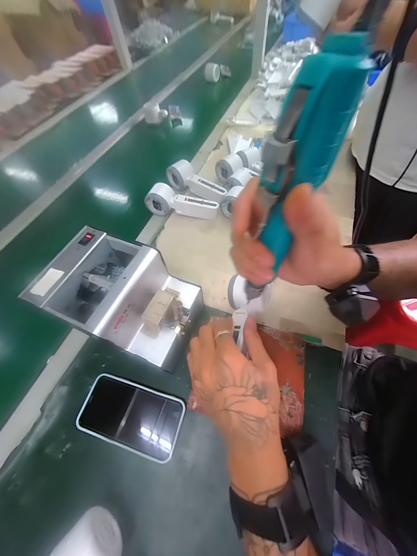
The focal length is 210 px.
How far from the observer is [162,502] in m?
0.251

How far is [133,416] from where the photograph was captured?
11.42 inches

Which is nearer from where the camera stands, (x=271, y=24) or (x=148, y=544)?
(x=148, y=544)

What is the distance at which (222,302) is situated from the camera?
0.380 m

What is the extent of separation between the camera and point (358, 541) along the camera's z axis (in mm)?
322

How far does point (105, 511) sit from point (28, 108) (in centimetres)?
128.6

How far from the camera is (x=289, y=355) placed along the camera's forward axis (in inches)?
11.32

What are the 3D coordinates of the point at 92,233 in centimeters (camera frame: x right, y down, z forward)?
(-16.0, -6.1, 28.3)

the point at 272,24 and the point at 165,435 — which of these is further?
the point at 272,24

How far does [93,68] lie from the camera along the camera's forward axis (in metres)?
0.973

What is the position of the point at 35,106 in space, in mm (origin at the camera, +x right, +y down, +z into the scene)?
(-706, -702, 840)

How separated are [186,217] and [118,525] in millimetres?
501

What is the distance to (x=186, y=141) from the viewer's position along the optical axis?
108.7cm

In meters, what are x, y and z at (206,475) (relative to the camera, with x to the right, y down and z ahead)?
(-0.003, 0.253, 0.263)

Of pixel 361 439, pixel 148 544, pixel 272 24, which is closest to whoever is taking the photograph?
pixel 148 544

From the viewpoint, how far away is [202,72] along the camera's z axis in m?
0.860

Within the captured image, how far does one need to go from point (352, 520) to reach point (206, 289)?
42.8 cm

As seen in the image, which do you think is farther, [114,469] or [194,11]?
[194,11]

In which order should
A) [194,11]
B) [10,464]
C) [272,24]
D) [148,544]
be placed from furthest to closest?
[194,11] → [272,24] → [10,464] → [148,544]

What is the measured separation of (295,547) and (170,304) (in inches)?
9.64

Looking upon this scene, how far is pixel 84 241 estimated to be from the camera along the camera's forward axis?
0.276 m

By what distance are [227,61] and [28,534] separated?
166.1 cm

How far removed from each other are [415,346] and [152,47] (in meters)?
2.023
